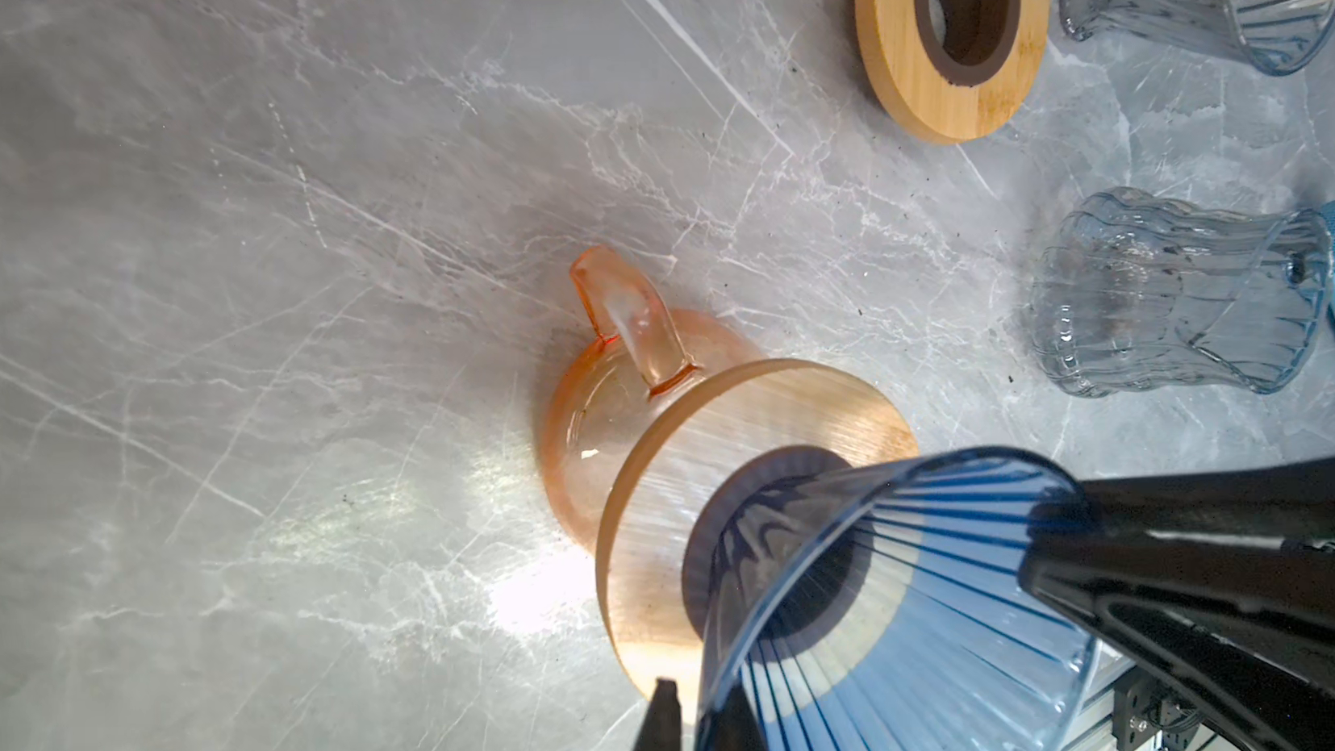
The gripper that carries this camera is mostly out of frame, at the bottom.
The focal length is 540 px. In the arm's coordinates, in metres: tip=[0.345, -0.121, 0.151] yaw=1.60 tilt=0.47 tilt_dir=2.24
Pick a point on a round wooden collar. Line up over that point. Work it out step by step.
Round wooden collar: pixel (952, 85)
Spot straight below the gripper: (625, 587)
Error right in the image ≈ 0.166 m
Error up in the image ≈ 0.146 m
Image right, in the arm's axes = (cos(yaw), sin(yaw)) = (cos(1.60), sin(1.60)) = (-0.029, 1.000)
Image up, in the arm's axes = (-sin(yaw), cos(yaw)) = (-1.000, -0.029)
Move = error right × image right + error up × image up = 0.166 × (-0.029, 1.000) + 0.146 × (-1.000, -0.029) = (-0.151, 0.162) m
Target = tip + move = (0.345, -0.121) + (-0.151, 0.162) = (0.194, 0.041) m
Distance to move = √((-0.151)² + 0.162²) = 0.221 m
Lined up before the move (within 0.02 m)? 0.221 ≥ 0.02, so no
